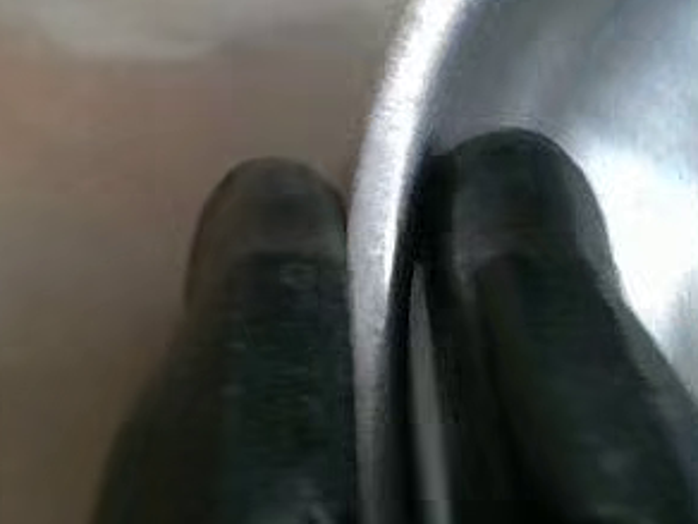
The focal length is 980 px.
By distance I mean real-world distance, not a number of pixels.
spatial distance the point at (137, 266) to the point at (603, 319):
7 cm
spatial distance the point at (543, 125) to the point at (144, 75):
6 cm
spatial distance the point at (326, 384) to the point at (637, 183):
7 cm
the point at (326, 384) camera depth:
6 cm
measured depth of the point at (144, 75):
14 cm
